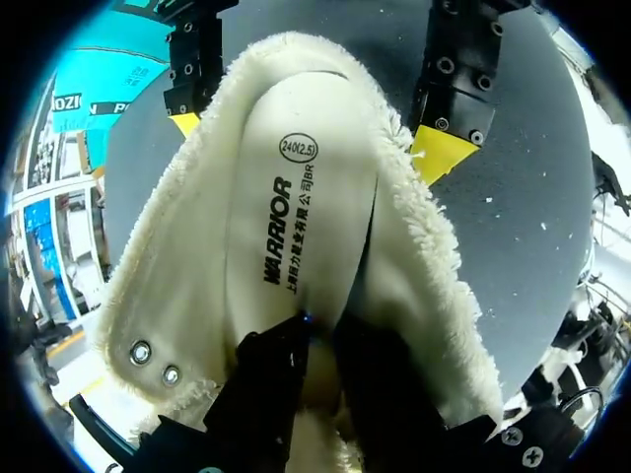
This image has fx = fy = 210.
1. Which one's nearer, the point at [229, 93] or the point at [360, 310]?
[A] the point at [229, 93] [B] the point at [360, 310]
[A]
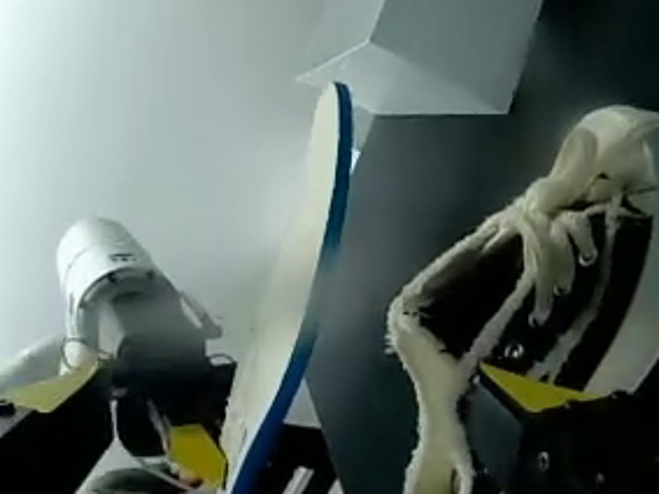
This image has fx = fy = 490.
2. Which one's nearer, the point at [539, 68] or the insole near [303, 280]?
[A] the point at [539, 68] [B] the insole near [303, 280]
[B]
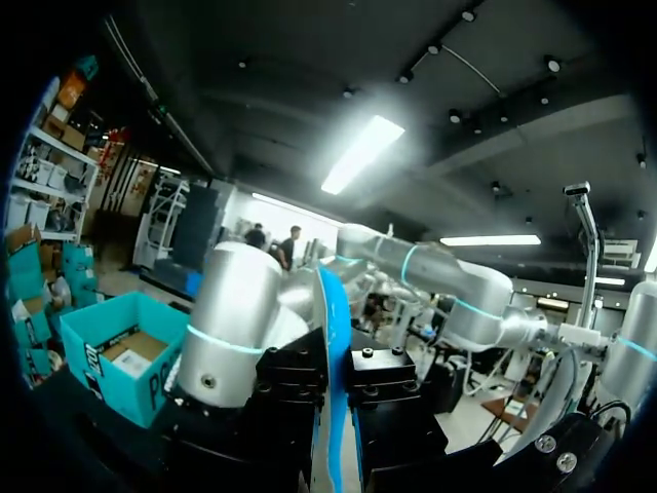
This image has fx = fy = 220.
3. Which one's nearer, the point at [334, 116] or the point at [327, 166]?
[A] the point at [334, 116] [B] the point at [327, 166]
[A]
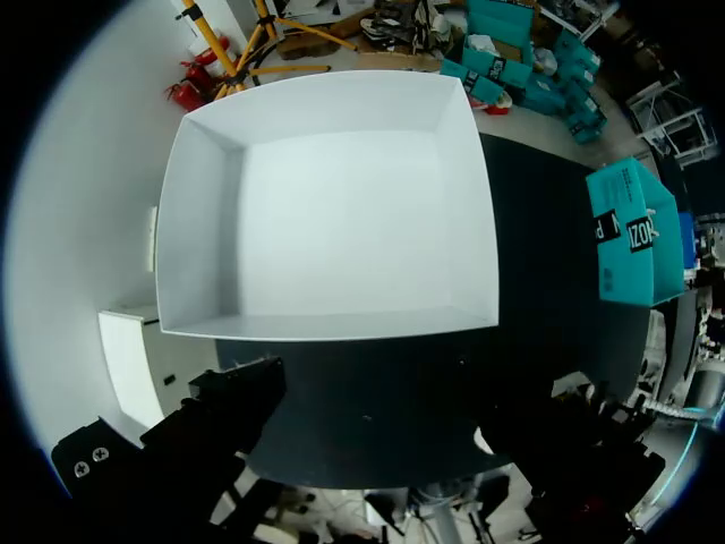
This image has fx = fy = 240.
4. Which one's nearer, the point at [375, 83] or the point at [256, 172]?
[A] the point at [256, 172] [B] the point at [375, 83]
[B]
